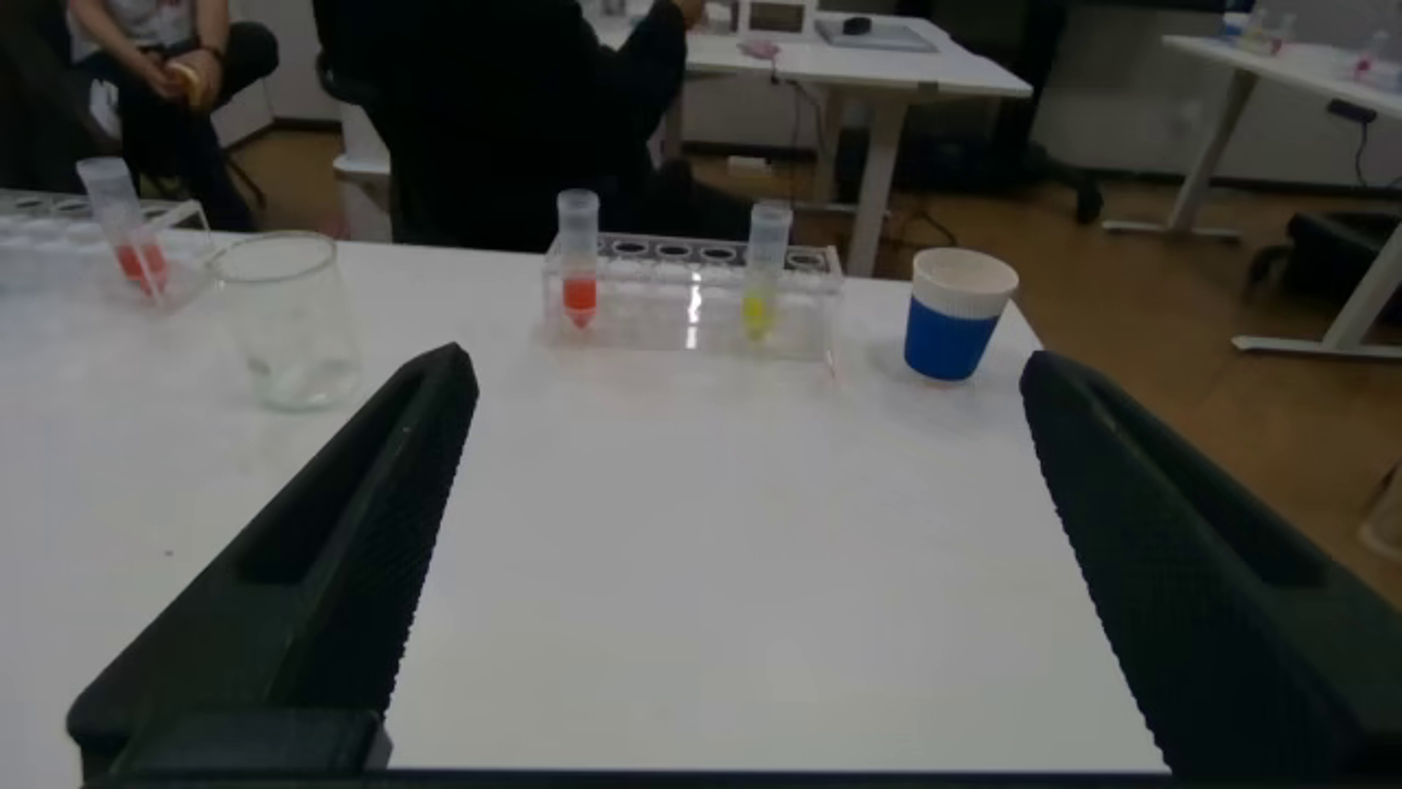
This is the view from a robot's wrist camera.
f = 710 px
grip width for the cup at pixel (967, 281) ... 6.7 centimeters.
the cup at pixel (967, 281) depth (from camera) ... 55.4 centimeters.
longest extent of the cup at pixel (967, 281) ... 10.2 centimeters.
